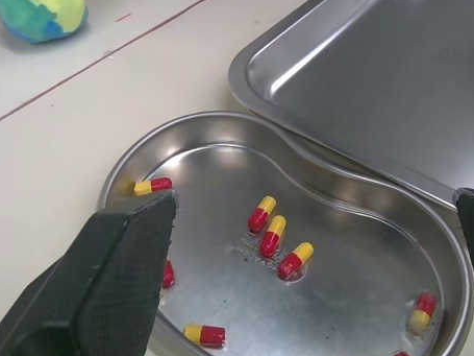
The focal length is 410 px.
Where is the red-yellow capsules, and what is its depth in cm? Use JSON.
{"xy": [276, 231], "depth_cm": 20.3}
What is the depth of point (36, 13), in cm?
28.6
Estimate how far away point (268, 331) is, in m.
0.175
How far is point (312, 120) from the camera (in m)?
0.259
